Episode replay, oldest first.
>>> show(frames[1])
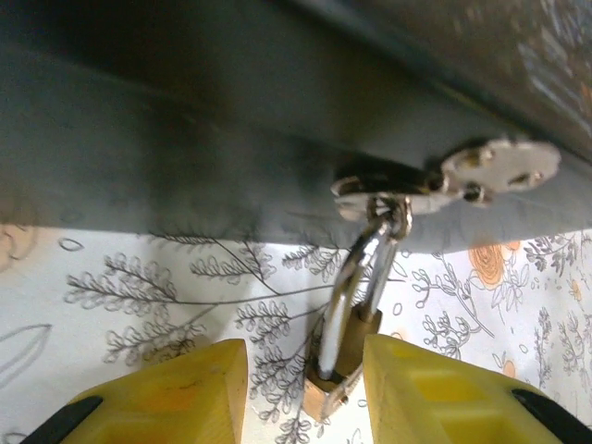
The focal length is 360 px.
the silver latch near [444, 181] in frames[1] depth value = 6 centimetres
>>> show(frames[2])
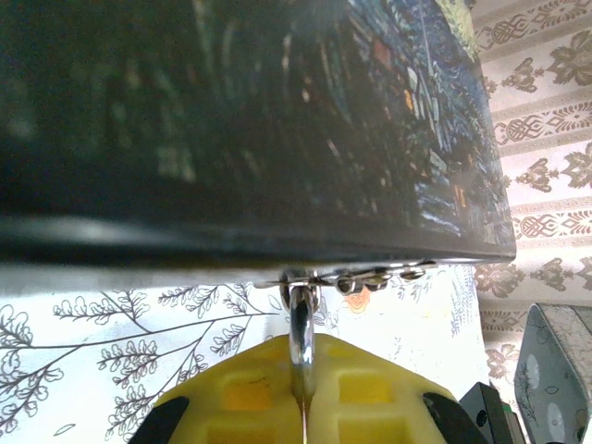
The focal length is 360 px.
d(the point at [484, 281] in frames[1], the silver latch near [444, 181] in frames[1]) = 17 centimetres
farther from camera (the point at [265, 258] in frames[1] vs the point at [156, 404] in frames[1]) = the point at [265, 258] in frames[1]
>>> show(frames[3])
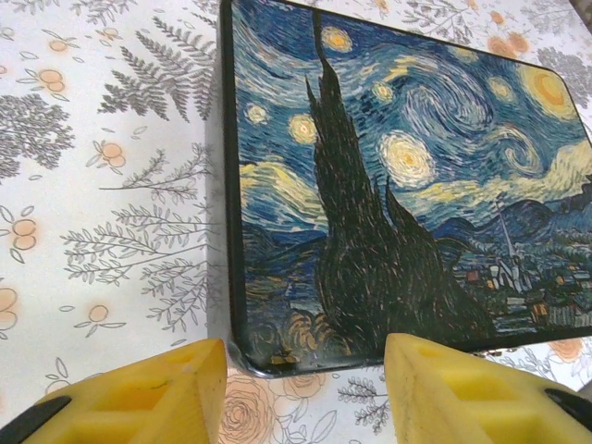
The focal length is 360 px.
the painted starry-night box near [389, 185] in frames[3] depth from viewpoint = 16 centimetres
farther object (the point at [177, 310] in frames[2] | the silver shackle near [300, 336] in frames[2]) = the point at [177, 310] in frames[2]
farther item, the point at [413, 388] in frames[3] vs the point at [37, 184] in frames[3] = the point at [37, 184] in frames[3]
